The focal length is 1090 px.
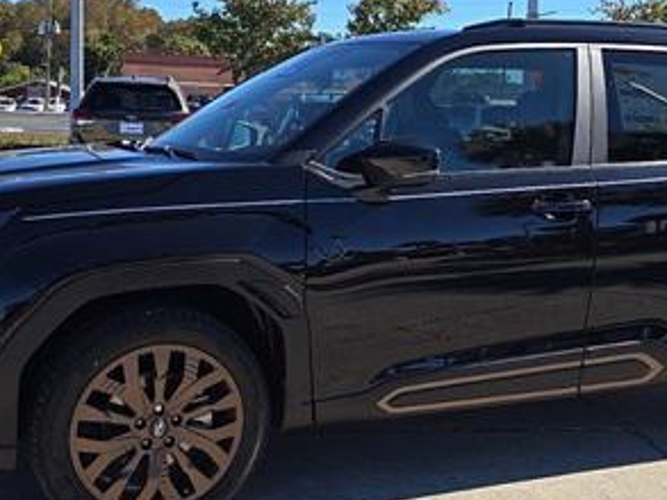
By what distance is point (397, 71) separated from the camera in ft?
13.8

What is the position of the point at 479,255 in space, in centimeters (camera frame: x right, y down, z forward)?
(56, 2, 416)

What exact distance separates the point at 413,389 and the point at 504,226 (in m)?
0.72

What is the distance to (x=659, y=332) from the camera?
4.66 meters

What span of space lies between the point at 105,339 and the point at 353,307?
89 cm

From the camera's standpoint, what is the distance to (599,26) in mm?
4669

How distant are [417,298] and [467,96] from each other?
0.85 meters

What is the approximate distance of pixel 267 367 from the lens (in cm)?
400

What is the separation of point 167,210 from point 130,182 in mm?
165

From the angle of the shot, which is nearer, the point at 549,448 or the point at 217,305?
the point at 217,305

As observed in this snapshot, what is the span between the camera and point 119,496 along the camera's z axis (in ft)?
12.4

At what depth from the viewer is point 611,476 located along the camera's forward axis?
462 cm

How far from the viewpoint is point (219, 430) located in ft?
12.7

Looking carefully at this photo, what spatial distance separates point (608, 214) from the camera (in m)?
4.43

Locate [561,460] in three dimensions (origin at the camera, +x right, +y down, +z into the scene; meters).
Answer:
(1.01, 0.93, 4.80)

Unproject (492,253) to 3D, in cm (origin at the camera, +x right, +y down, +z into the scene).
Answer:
(61, 1, 419)

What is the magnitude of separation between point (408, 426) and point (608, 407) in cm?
113

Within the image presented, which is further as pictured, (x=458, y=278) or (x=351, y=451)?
(x=351, y=451)

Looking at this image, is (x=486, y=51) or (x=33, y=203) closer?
(x=33, y=203)

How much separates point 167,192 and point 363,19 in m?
24.7

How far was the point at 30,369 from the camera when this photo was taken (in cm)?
375
